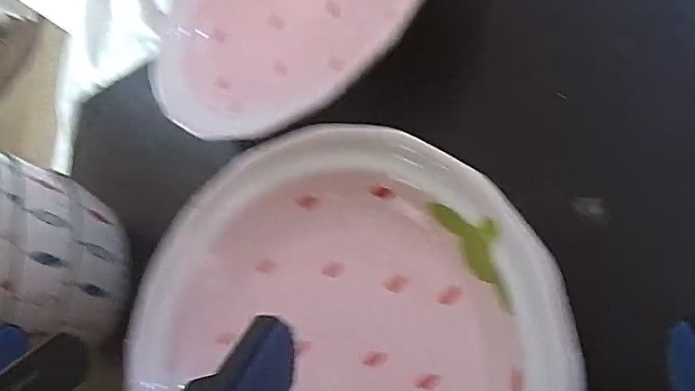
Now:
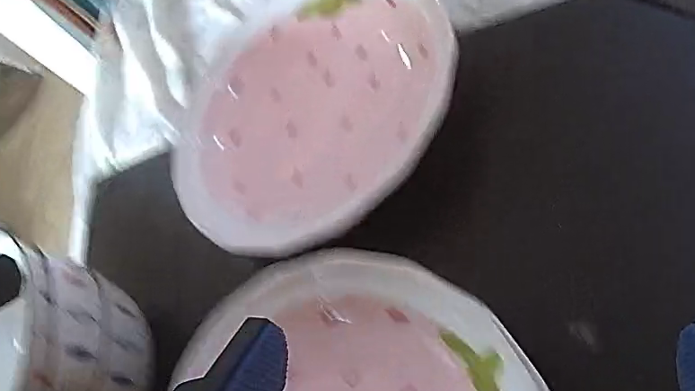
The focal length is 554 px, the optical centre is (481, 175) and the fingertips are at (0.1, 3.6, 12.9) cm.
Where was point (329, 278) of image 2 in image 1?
[310, 156]
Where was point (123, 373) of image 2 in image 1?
[95, 283]
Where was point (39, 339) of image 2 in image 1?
[1, 241]
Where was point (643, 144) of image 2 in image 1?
[650, 13]
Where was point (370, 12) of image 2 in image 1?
out of view
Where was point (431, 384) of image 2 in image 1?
[420, 268]
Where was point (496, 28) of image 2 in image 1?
out of view
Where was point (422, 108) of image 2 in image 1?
out of view
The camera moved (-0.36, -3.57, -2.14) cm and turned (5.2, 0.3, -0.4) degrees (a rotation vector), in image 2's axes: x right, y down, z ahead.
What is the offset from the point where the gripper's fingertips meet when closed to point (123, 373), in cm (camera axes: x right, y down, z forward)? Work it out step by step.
Match in image 1: (95, 283)
Lens distortion: large, but it has little effect on this depth
Corrected for the turn = (95, 283) rotated by (-5.2, -0.3, 0.4) degrees = (81, 334)
Disparity in x = 81 - 123 = -42 px
Pixels from centre = 81 - 481 = -400 px
Depth = (focal length · move right - pixels from centre · move ahead) / disparity = (554 · (-0.36) - (-400) · (-2.14)) / (-42) = (-199.44 - 856) / (-42) = -1055.44 / (-42) = 25.1 cm
Right of the camera ≈ -20.3 cm
Down from the camera ≈ 11.3 cm
Offset = (right, down, depth) - fingertips = (-20.3, 11.3, 25.1) - (0.1, 3.6, 12.9) = (-20.4, 7.7, 12.2) cm
Is that point where the fingertips would close? no
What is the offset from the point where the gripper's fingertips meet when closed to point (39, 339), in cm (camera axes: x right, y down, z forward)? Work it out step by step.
Match in image 1: (1, 241)
Lens distortion: too large to triangulate
Depth ≈ 20.0 cm
Right of the camera ≈ -22.0 cm
Down from the camera ≈ 8.1 cm
Offset = (right, down, depth) - fingertips = (-22.0, 8.1, 20.0) - (0.1, 3.6, 12.9) = (-22.1, 4.5, 7.1) cm
Is that point where the fingertips would close? no
